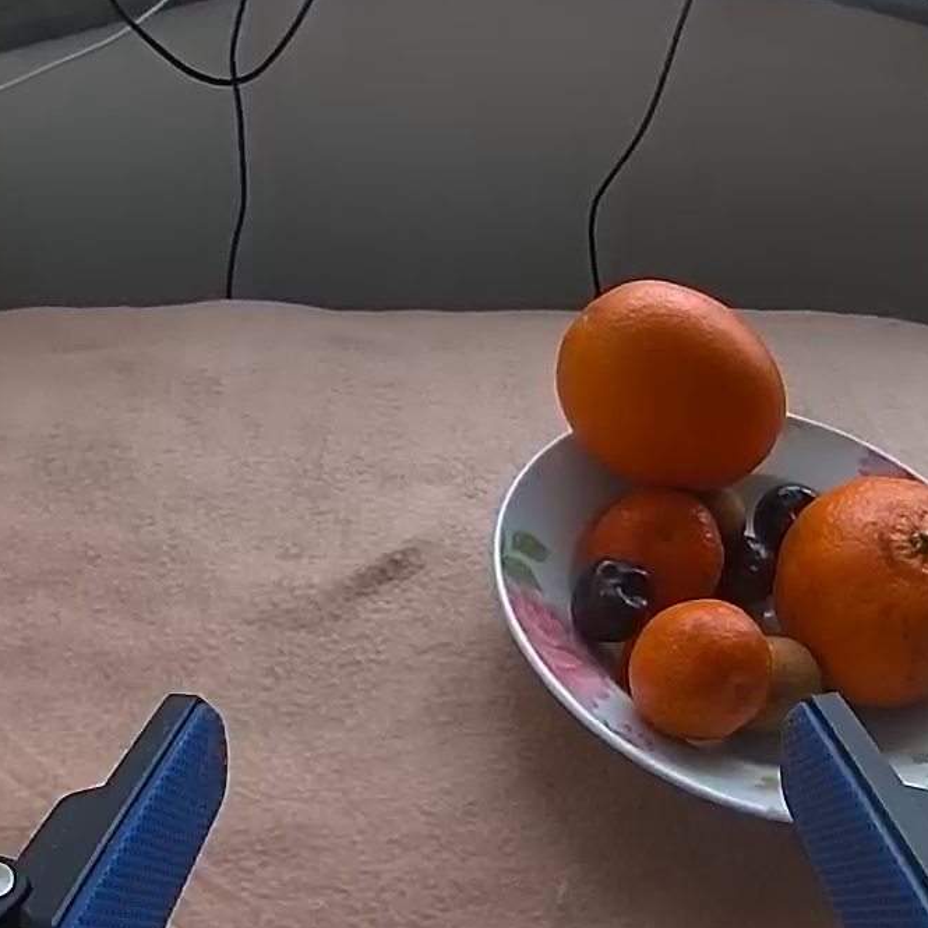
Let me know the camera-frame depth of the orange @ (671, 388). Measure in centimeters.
25.2 centimeters
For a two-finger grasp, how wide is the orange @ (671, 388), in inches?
2.9 inches
